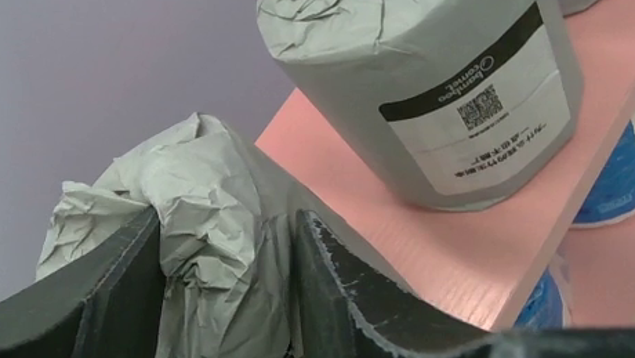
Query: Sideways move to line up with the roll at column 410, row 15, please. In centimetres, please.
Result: 5.3 centimetres to the right, roughly.
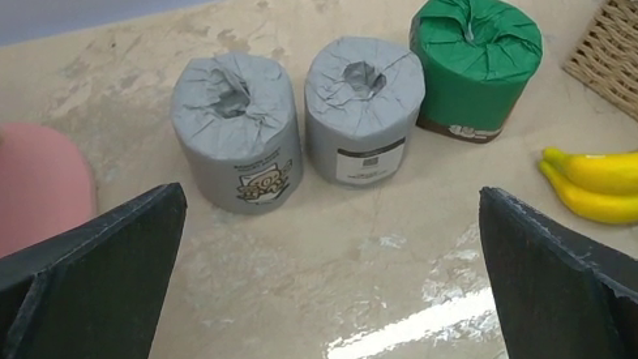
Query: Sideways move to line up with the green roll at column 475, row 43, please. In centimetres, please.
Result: 11.9 centimetres to the right, roughly.
